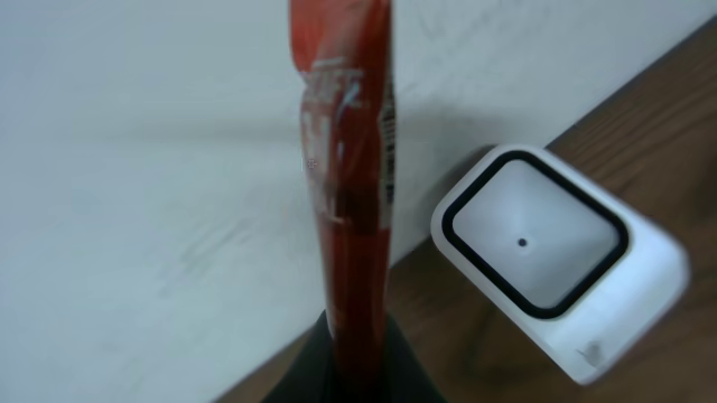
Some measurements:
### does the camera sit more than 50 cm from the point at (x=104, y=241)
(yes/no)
No

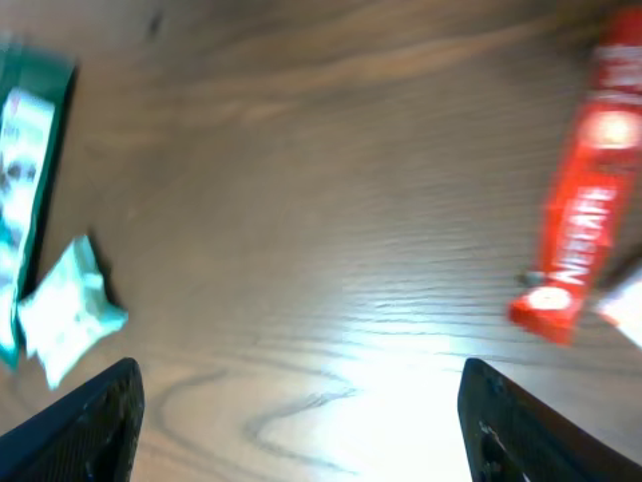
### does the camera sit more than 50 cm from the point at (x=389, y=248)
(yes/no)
No

